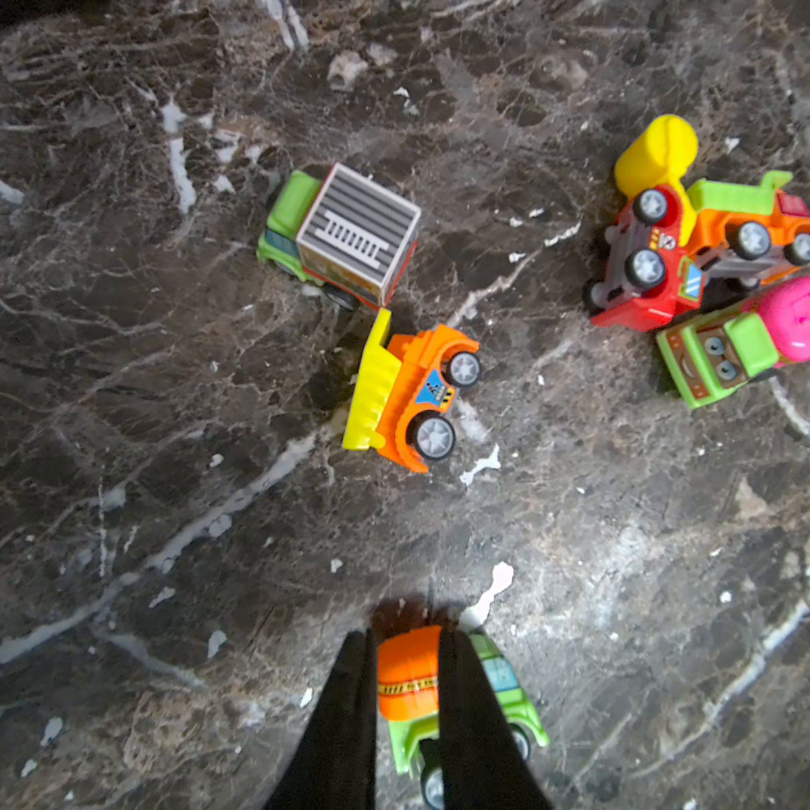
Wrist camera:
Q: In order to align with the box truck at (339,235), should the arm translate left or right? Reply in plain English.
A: Horizontally, the box truck at (339,235) is offset from the gripper to the left.
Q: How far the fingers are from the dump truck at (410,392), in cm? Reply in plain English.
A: From the end effector fingertips to the dump truck at (410,392) it is 6.9 cm.
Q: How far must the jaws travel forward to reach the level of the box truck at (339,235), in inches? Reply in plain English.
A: The gripper's remaining advance to be level with the box truck at (339,235) is 2.9 in.
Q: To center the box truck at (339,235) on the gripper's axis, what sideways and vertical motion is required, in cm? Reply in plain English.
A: The sideways and vertical offset from the gripper's axis to the box truck at (339,235) is 2.0 cm left and 6.7 cm up.
